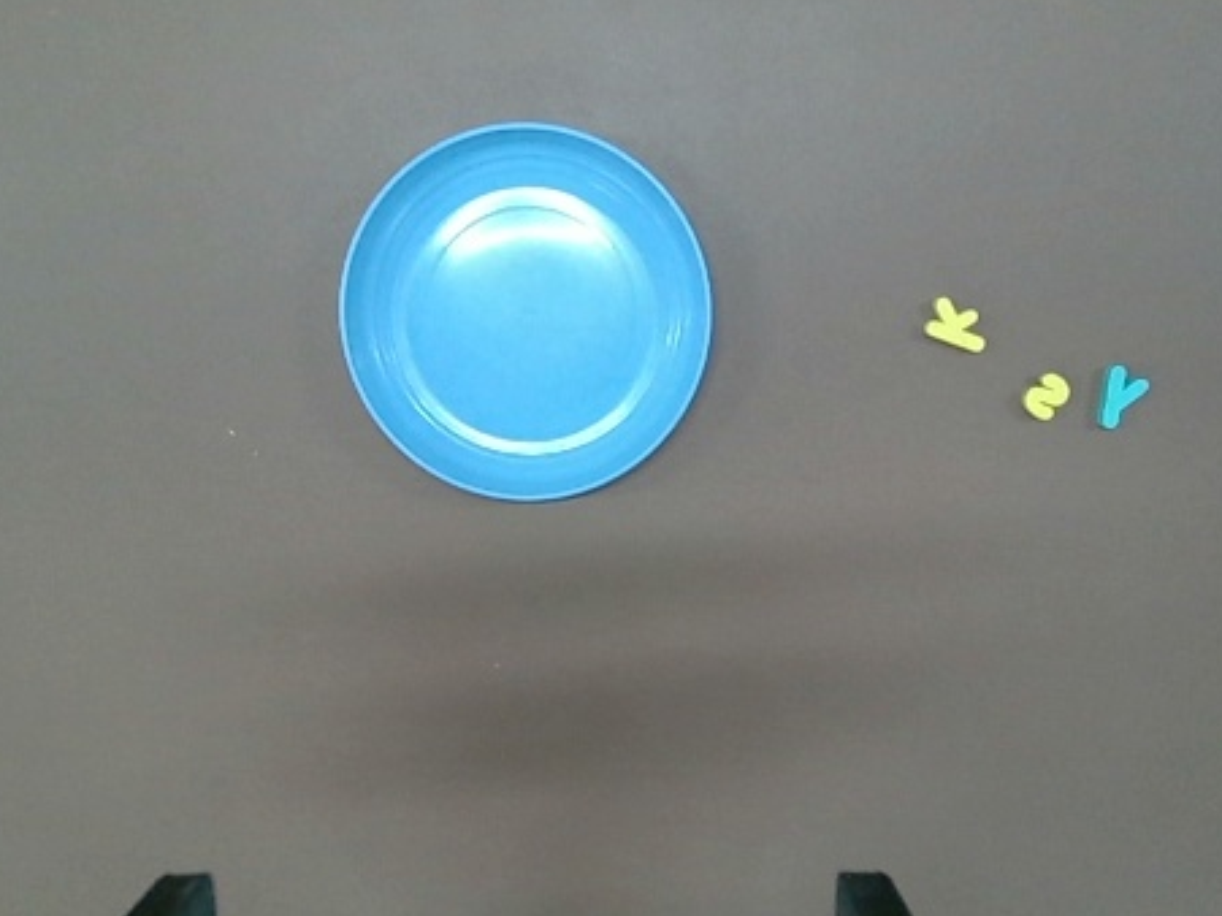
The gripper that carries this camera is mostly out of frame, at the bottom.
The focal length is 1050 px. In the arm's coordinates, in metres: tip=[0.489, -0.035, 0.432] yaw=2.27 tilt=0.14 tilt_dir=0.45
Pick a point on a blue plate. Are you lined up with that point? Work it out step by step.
Blue plate: pixel (524, 283)
Spot straight below the gripper: (603, 444)
Error right in the picture ≈ -0.042 m
Error up in the picture ≈ 0.087 m
Picture right, in the arm's axes = (cos(yaw), sin(yaw)) = (cos(2.27), sin(2.27)) = (-0.644, 0.765)
Picture up, in the arm's axes = (-sin(yaw), cos(yaw)) = (-0.765, -0.644)
Move = error right × picture right + error up × picture up = -0.042 × (-0.644, 0.765) + 0.087 × (-0.765, -0.644) = (-0.040, -0.088) m
Target = tip + move = (0.489, -0.035) + (-0.040, -0.088) = (0.449, -0.123) m
Length of the move = √((-0.040)² + (-0.088)²) = 0.097 m
Lined up (within 0.02 m)? 0.097 ≥ 0.02, so no
